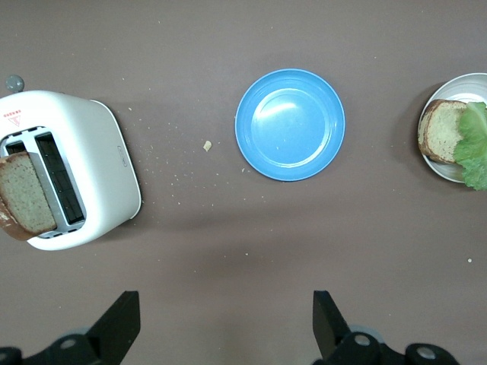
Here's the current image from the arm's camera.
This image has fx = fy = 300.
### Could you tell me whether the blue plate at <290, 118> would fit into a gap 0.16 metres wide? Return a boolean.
false

